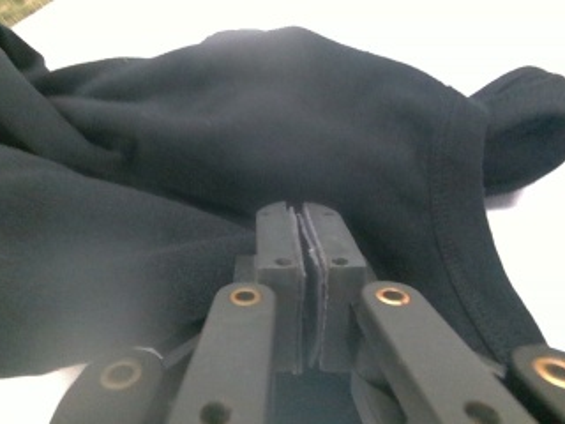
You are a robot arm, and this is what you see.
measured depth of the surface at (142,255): 4.9 inches
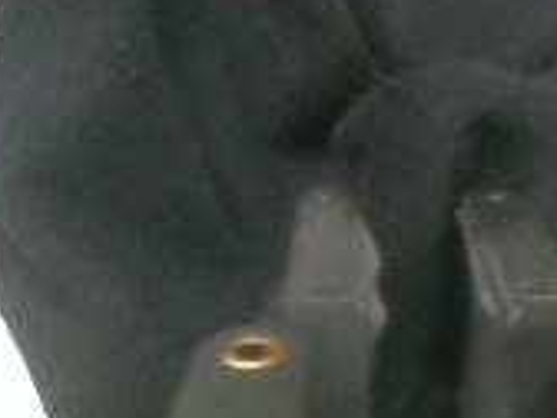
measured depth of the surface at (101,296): 4.1 inches
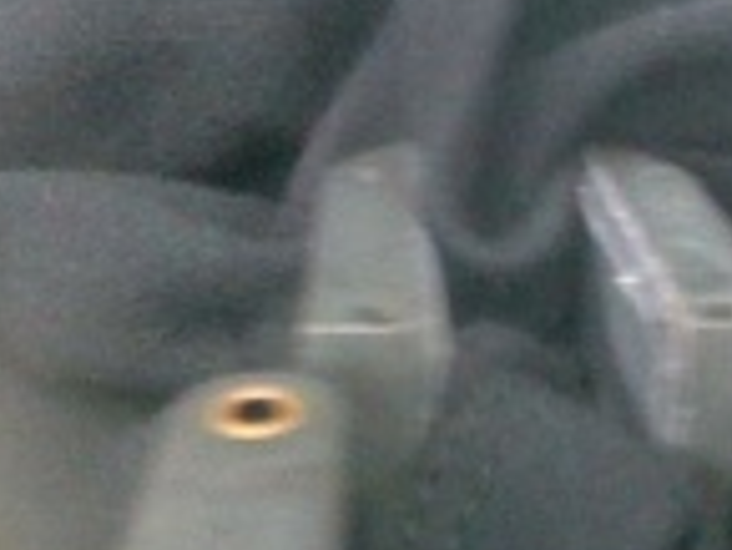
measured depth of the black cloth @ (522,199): 4.0 inches
